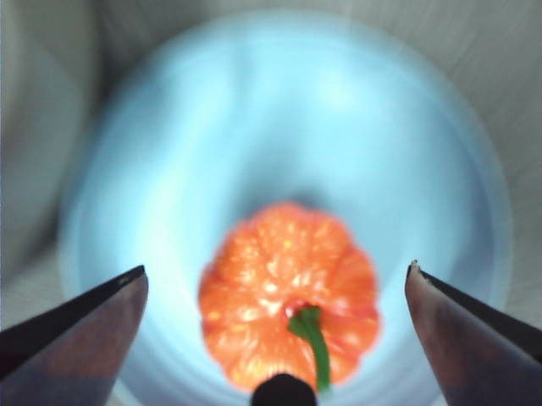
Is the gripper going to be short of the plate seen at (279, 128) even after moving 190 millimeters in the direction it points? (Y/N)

N

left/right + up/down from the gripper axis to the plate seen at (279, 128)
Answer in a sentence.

Aligning the claw with the plate seen at (279, 128) in the tool frame takes 0.1 centimeters right and 3.6 centimeters up.

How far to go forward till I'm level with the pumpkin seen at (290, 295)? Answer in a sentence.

Depth-wise, along the approach, the pumpkin seen at (290, 295) lies in front of the fingers by 0.7 centimeters.

